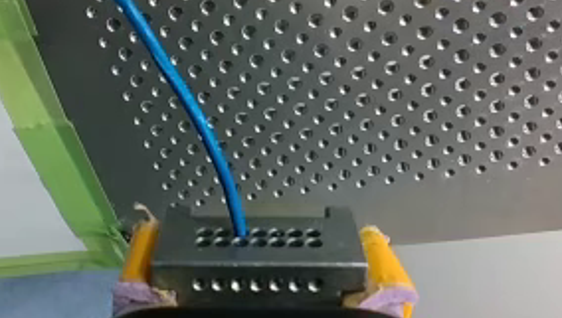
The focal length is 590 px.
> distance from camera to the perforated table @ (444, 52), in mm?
Approximately 360 mm.
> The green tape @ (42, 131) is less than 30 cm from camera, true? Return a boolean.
False
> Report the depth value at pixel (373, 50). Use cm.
Approximately 36 cm.
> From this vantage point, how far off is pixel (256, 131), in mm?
Approximately 402 mm.
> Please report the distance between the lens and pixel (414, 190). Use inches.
Approximately 17 in.
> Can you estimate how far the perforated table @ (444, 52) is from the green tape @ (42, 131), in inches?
Approximately 11 in.
